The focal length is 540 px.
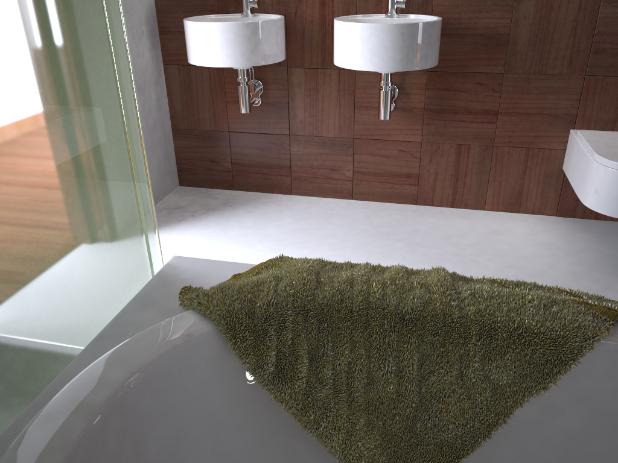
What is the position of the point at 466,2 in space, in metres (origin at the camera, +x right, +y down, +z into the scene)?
(0.64, -0.93, 2.17)

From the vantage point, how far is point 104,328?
1.01 m

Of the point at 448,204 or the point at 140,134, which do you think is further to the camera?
the point at 448,204

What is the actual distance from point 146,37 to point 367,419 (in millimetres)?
2077

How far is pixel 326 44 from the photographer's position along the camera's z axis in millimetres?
2375

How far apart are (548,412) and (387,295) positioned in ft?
1.17

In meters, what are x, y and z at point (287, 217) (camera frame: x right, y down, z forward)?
(-0.10, -0.06, 2.50)

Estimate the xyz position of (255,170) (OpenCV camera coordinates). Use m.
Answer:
(-0.27, -0.31, 2.73)

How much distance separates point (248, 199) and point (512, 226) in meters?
1.26

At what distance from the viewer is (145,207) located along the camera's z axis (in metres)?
1.14

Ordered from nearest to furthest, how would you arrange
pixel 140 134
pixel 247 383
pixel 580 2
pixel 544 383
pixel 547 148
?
1. pixel 544 383
2. pixel 247 383
3. pixel 140 134
4. pixel 580 2
5. pixel 547 148

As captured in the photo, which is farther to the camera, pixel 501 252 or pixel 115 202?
pixel 501 252

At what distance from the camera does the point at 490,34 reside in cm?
220

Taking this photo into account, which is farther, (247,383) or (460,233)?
(460,233)

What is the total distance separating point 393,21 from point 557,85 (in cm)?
74

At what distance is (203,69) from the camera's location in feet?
8.41

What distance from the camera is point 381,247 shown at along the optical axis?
222cm

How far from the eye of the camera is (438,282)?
101 centimetres

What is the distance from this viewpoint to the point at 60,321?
0.90m

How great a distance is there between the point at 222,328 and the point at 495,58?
1833 millimetres

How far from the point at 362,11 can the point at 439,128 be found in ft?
2.00

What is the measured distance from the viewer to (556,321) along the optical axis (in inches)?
35.5

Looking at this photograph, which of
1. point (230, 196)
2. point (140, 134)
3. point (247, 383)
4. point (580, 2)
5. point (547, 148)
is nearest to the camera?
point (247, 383)
